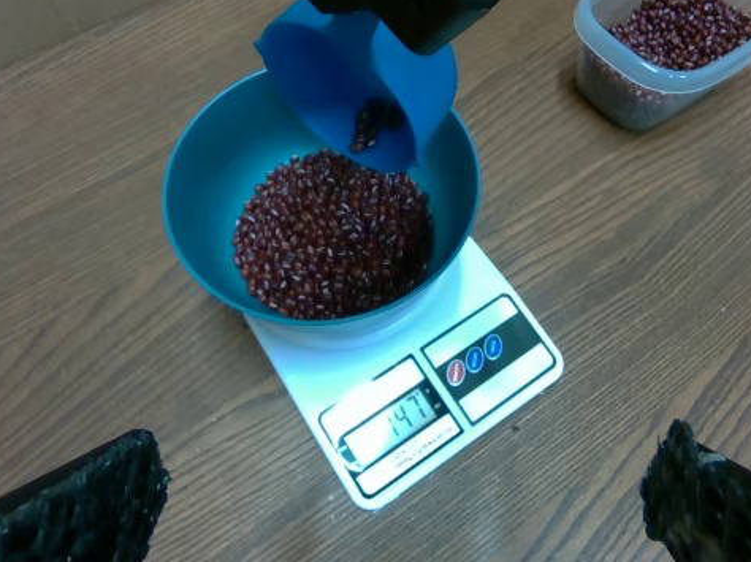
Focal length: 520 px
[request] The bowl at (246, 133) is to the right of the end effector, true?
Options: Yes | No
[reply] No
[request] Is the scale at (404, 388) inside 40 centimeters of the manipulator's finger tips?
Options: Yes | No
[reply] Yes
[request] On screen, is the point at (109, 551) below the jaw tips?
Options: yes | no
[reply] yes
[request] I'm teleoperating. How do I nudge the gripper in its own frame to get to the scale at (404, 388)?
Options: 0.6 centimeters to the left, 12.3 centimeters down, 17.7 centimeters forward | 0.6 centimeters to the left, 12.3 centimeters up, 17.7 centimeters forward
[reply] 0.6 centimeters to the left, 12.3 centimeters down, 17.7 centimeters forward
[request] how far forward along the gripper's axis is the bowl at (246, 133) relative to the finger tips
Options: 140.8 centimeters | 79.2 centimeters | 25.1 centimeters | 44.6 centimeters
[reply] 25.1 centimeters
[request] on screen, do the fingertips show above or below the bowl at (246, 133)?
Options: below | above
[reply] below
